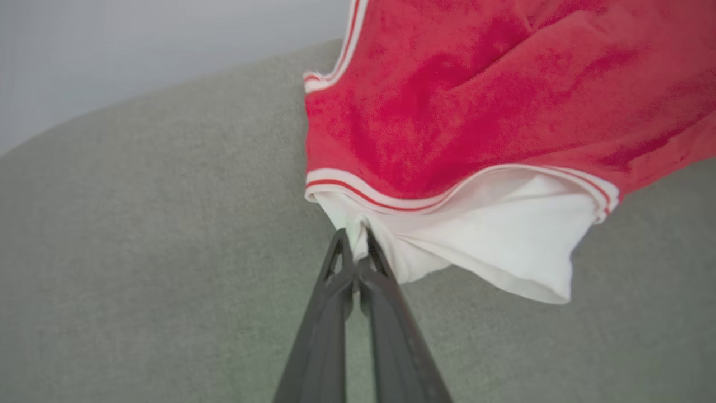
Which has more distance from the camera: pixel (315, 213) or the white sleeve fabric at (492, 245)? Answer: pixel (315, 213)
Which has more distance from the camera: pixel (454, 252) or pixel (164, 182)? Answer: pixel (164, 182)
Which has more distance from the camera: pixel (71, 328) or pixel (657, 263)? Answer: pixel (71, 328)
